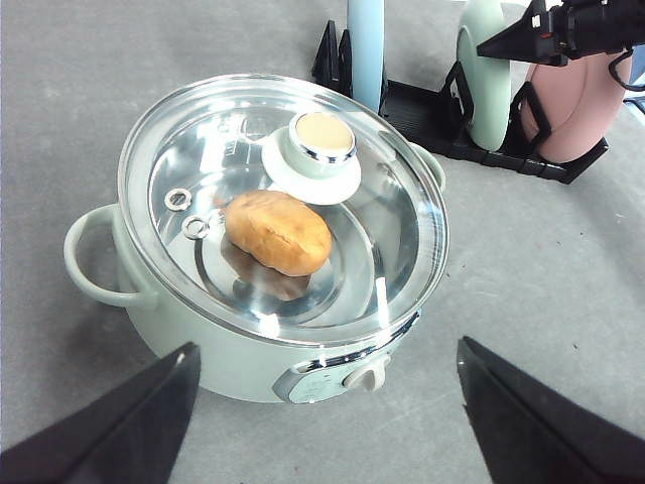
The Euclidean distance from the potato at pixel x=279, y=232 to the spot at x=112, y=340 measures one hundred sixty-four millimetres.
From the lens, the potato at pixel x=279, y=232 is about three hundred sixty-two millimetres away.
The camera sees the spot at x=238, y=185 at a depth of four hundred nine millimetres.
